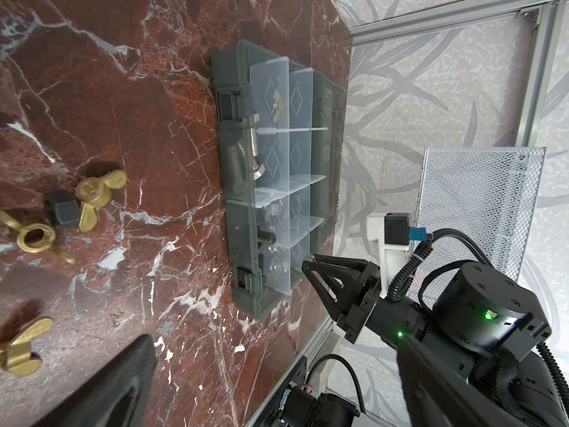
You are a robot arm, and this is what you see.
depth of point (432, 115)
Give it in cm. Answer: 58.4 cm.
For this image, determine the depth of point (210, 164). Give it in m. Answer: 0.263 m.
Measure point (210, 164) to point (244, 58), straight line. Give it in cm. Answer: 10.4 cm.
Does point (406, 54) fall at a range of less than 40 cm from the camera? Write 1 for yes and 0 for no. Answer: 0
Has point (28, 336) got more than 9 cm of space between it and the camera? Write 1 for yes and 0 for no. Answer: 1
